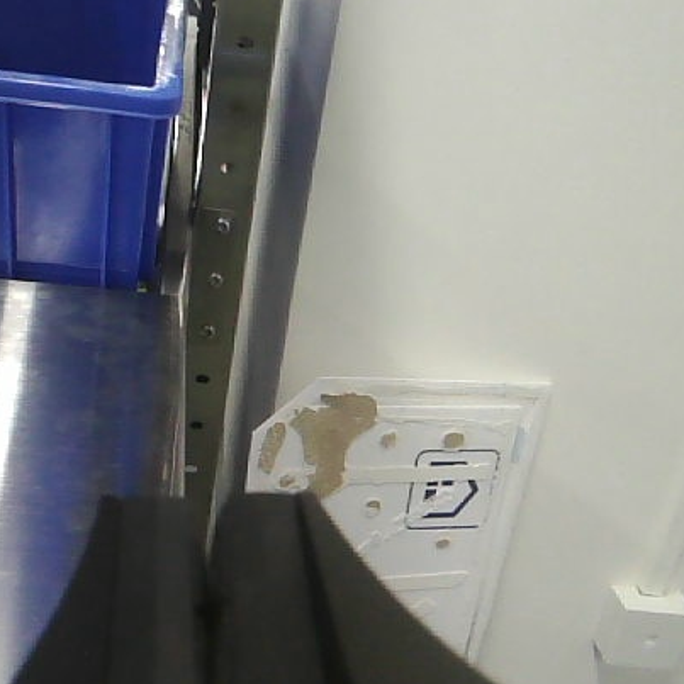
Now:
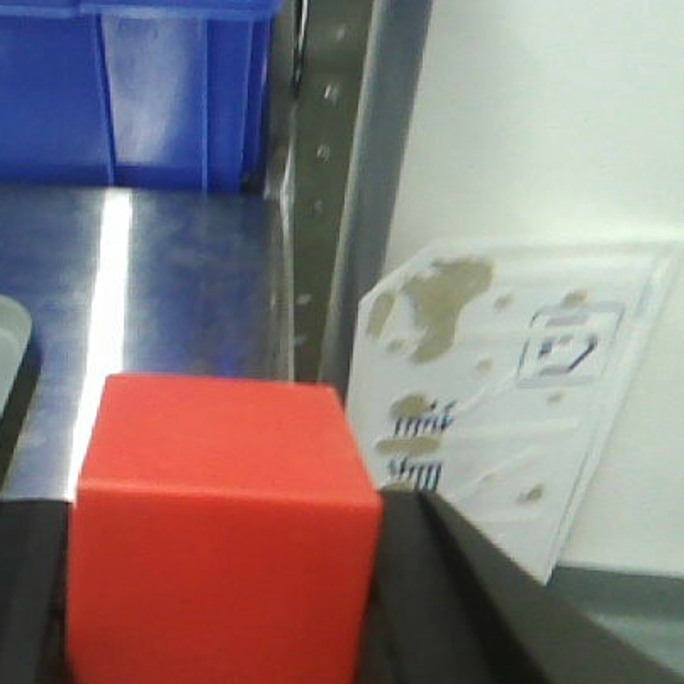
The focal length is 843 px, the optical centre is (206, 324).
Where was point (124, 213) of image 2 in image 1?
[21, 296]
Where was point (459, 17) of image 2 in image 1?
[338, 169]
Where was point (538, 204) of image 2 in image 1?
[416, 345]
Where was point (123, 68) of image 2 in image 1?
[29, 162]
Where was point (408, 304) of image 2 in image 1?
[299, 437]
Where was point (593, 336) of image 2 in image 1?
[474, 480]
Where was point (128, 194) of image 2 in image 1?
[26, 283]
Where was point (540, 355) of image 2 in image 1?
[426, 498]
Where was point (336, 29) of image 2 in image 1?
[229, 166]
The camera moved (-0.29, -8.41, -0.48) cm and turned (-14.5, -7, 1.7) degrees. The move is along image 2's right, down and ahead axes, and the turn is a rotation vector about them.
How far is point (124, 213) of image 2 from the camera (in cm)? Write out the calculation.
Same point in image 1: (21, 296)
Lens distortion: small
Without the rotation = (21, 296) rotated by (14.5, 7, -1.7) degrees = (118, 83)
Shift in y = 83 - 213 = -130 px
Pixels from centre = 83 - 324 = -241 px
Depth = (focal length * move down - pixels from centre * move ahead) / shift = (843 * (-8.41) - (-241) * (-0.48)) / (-130) = (-7089.63 - 115.68) / (-130) = -7205.31 / (-130) = 55.4 cm
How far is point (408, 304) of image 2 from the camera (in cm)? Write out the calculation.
Same point in image 1: (299, 437)
Lens distortion: small
Without the rotation = (299, 437) rotated by (14.5, 7, -1.7) degrees = (406, 218)
Shift in y = 218 - 304 = -86 px
Pixels from centre = 218 - 324 = -106 px
Depth = (focal length * move down - pixels from centre * move ahead) / shift = (843 * (-8.41) - (-106) * (-0.48)) / (-86) = (-7089.63 - 50.88) / (-86) = -7140.51 / (-86) = 83.0 cm
